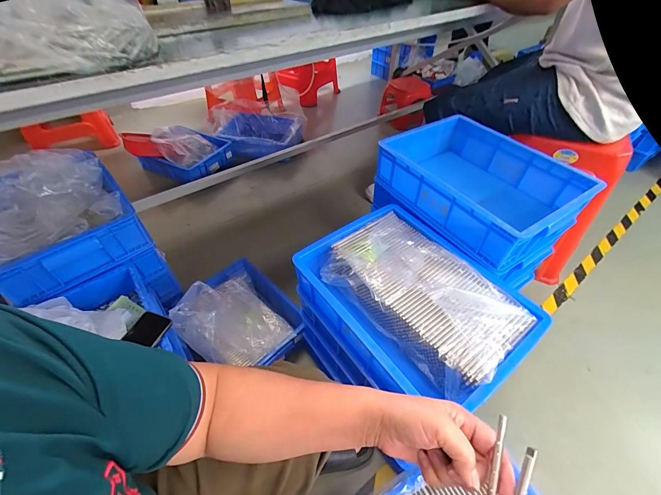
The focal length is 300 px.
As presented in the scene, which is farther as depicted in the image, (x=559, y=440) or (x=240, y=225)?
(x=240, y=225)

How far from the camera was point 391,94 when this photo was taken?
6.614 feet

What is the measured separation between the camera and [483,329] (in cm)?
52.8

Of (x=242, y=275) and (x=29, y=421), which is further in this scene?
(x=242, y=275)

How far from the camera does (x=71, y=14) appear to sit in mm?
389

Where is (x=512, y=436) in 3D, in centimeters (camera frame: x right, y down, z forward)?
(46.8, 48.5, 77.5)

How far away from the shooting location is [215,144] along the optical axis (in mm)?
1515

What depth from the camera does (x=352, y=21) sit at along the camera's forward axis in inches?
31.62

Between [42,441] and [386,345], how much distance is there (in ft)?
1.761

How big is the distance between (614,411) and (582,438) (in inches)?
4.91

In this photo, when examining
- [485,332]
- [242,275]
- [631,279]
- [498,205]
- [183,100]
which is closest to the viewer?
[485,332]

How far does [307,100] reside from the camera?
208.6cm

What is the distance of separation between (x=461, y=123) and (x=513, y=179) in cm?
20.7

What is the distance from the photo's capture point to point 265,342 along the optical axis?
2.655 feet

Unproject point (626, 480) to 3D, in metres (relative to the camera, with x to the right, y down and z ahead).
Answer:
(0.700, 0.550, 0.713)

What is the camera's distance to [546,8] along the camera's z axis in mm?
715

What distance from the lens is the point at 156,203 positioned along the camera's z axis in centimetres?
117.2

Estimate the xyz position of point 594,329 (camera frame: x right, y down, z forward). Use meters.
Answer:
(0.838, 0.260, 0.958)

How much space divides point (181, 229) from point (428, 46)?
2.153 metres

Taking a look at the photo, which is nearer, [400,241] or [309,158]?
[400,241]

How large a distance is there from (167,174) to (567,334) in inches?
66.89

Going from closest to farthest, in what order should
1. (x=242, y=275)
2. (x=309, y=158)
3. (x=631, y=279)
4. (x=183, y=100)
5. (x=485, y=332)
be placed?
1. (x=485, y=332)
2. (x=242, y=275)
3. (x=631, y=279)
4. (x=309, y=158)
5. (x=183, y=100)

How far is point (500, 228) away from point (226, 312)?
0.717 m
